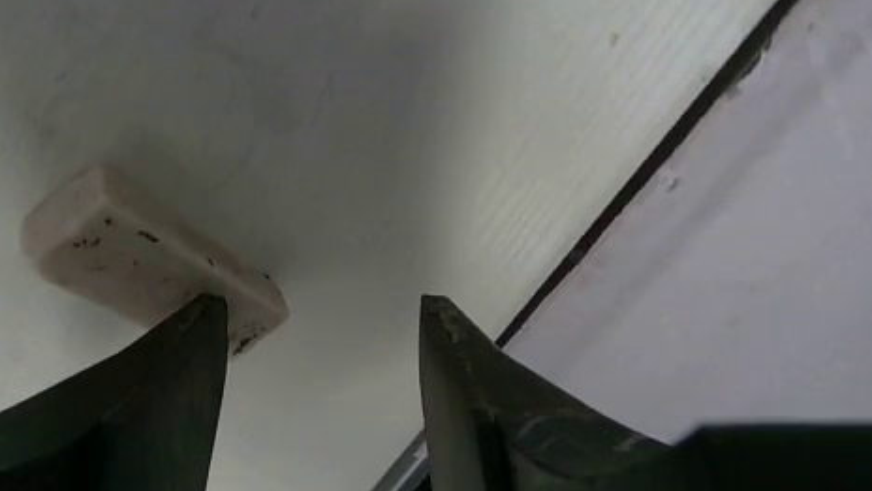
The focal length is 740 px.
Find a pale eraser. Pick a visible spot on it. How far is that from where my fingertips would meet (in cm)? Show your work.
Where the fingertips would meet: at (318, 310), depth ≈ 14.9 cm
Pale eraser: at (102, 239), depth ≈ 13.1 cm
Ahead = object depth − fingertip depth = 13.1 − 14.9 = -1.8 cm
Right of the fingertips ≈ -3.8 cm
Down from the fingertips ≈ -1.4 cm
Distance = √(ahead² + right² + down²) = √((-1.8)² + (-3.8)² + (-1.4)²) = 4.4 cm
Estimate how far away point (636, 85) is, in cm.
16.3
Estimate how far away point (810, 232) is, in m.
0.236
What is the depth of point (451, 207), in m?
0.170
